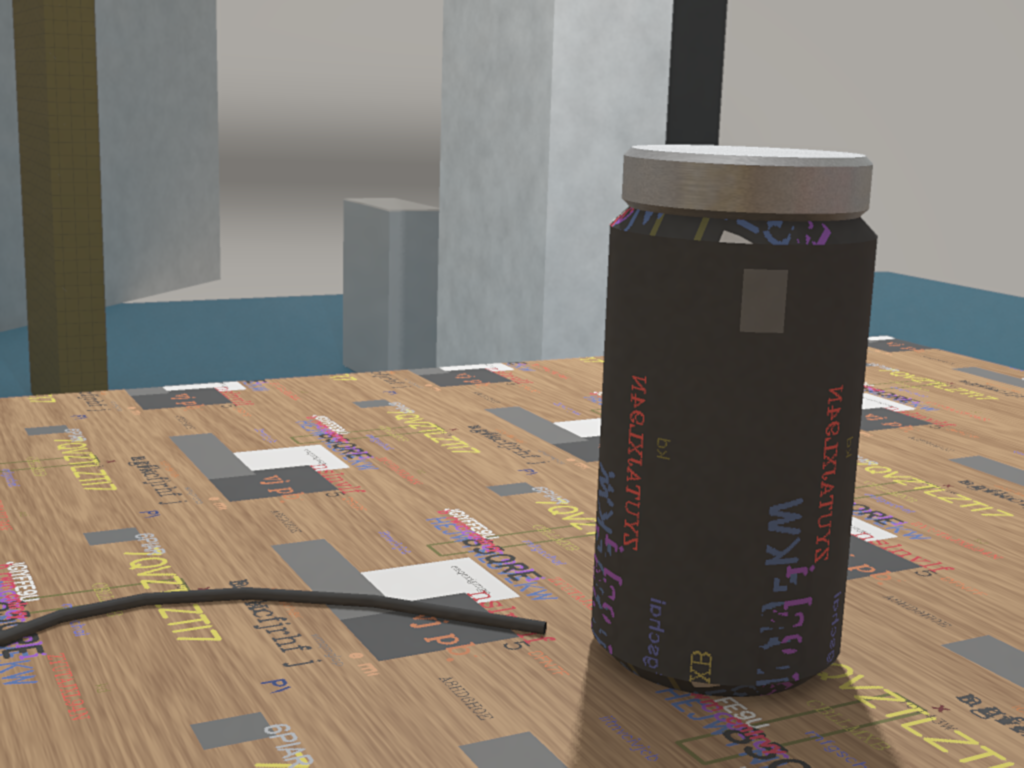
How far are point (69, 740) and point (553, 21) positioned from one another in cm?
179.4

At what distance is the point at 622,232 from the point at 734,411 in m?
0.053

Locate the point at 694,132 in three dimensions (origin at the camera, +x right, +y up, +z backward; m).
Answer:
(0.470, 0.648, -3.428)

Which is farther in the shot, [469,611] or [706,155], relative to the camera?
[469,611]

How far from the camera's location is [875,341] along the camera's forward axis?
0.857 m

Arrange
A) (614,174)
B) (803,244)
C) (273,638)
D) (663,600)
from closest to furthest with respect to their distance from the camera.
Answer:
(803,244) → (663,600) → (273,638) → (614,174)

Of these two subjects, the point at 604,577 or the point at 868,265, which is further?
the point at 604,577

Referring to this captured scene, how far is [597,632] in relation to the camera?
35.9 cm

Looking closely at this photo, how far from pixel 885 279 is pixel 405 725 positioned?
616.6cm

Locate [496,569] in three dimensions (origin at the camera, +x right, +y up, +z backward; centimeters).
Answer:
(-0.5, -6.0, -42.8)

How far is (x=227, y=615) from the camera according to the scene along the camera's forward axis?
38.4 centimetres

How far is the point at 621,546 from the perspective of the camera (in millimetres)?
344

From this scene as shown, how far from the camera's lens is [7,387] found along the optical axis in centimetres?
350.9

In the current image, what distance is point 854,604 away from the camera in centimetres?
40.8

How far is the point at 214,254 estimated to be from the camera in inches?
215.50

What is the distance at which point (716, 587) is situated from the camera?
0.330m

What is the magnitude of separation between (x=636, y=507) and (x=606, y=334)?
46 mm
